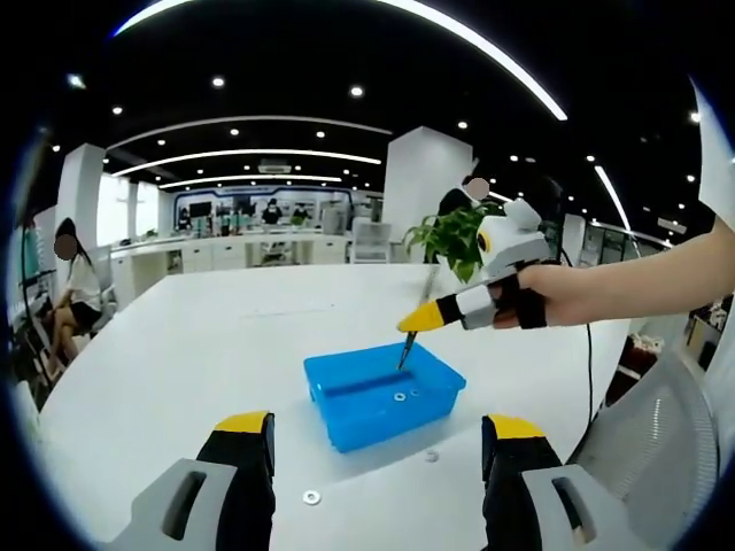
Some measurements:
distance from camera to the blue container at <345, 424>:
20 centimeters
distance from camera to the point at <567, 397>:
29 centimeters
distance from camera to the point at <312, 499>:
15 centimeters
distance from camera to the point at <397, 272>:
112 centimeters
